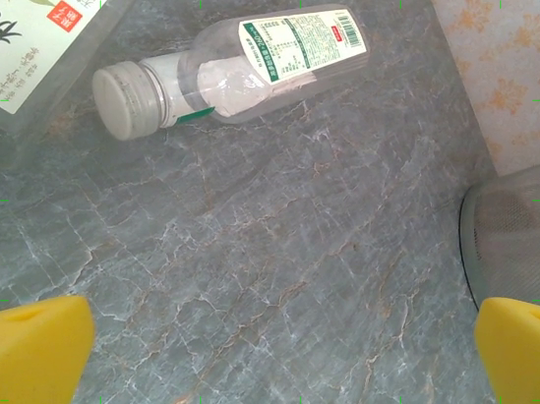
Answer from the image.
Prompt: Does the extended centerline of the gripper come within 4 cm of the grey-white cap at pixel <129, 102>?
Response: no

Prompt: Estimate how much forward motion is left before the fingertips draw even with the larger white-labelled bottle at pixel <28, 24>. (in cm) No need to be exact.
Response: 11 cm

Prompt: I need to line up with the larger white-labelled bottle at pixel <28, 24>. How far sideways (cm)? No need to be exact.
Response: left: 11 cm

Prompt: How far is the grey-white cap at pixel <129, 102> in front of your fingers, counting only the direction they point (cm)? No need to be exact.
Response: 12 cm

